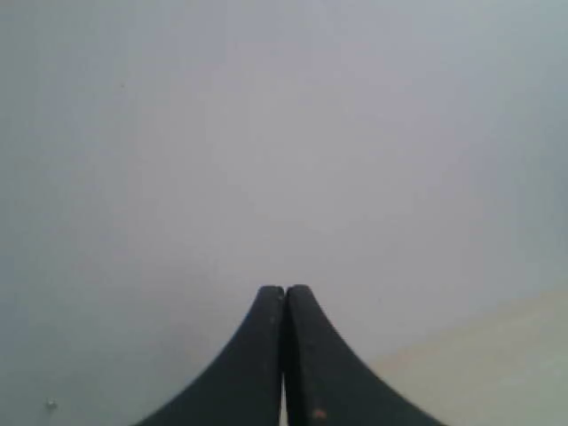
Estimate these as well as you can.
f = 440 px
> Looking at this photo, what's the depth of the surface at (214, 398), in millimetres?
68 millimetres
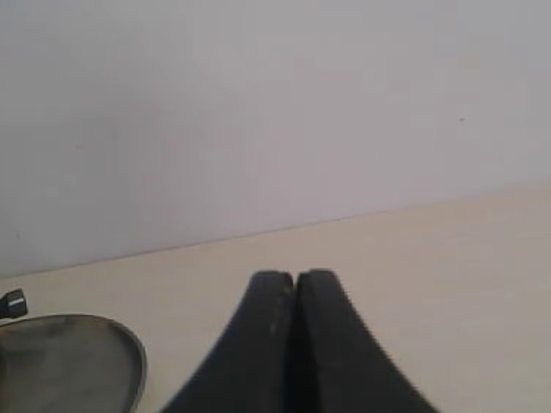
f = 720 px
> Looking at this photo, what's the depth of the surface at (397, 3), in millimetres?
644 millimetres
